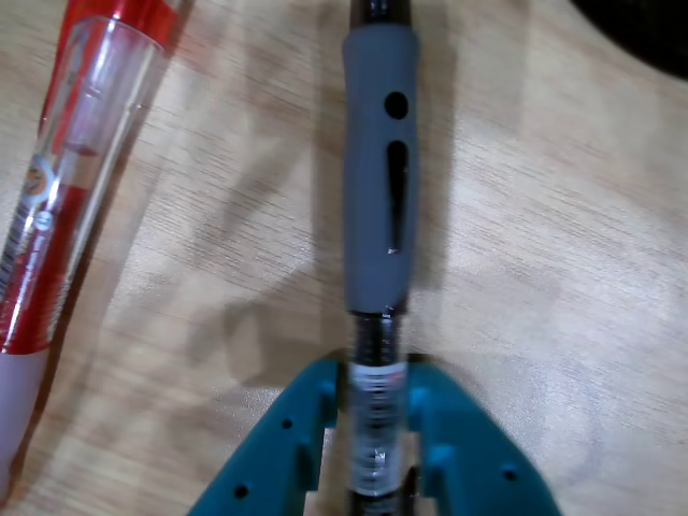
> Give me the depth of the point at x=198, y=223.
5.2 inches.
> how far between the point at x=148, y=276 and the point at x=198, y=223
1.1 inches.
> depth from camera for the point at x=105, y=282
5.5 inches.
